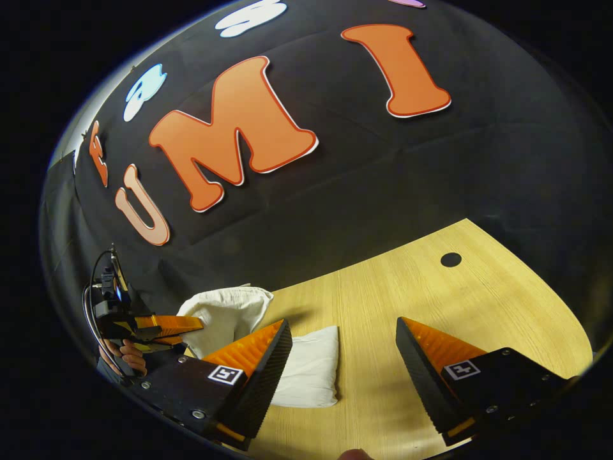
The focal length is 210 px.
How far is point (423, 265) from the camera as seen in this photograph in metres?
0.446

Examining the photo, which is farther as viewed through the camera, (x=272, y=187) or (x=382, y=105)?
(x=272, y=187)

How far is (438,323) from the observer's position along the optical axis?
0.965 feet

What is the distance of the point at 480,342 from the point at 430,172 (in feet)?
1.386

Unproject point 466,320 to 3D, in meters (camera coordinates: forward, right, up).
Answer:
(0.260, 0.293, -0.196)

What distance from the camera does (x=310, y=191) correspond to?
445 millimetres

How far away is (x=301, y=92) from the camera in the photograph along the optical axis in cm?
30.7

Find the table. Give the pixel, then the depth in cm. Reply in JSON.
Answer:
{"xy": [477, 306], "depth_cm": 26.5}

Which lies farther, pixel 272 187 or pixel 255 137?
pixel 272 187

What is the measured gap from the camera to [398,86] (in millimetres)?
275

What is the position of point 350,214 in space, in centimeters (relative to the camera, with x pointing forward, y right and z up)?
(47.9, 10.4, 4.1)

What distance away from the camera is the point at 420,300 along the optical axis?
36.7cm

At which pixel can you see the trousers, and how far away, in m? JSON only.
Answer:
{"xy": [311, 370], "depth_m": 0.316}

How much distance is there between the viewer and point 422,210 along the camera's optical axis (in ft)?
1.503

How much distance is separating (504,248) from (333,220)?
451mm

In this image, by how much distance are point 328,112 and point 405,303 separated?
18.91 inches

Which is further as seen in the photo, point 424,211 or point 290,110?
point 424,211

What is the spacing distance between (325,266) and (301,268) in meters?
0.072

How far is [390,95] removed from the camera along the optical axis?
0.292 m
